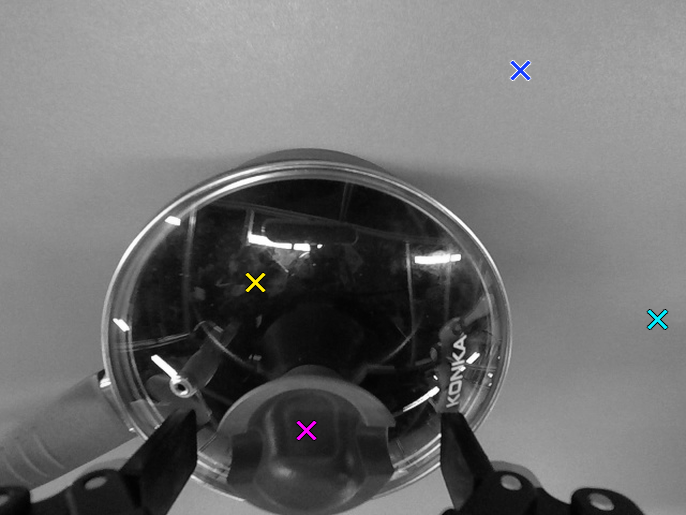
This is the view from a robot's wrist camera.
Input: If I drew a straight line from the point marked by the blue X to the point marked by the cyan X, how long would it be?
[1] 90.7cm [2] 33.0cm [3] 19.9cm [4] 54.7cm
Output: [3] 19.9cm
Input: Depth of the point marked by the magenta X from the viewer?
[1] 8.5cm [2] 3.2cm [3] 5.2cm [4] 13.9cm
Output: [4] 13.9cm
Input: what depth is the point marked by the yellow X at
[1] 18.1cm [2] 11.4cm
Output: [1] 18.1cm
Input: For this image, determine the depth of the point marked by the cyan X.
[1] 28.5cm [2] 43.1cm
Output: [1] 28.5cm
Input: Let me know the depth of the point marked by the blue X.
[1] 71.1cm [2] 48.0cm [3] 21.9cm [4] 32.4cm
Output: [3] 21.9cm
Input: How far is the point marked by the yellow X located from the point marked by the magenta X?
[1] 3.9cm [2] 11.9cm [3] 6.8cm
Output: [3] 6.8cm
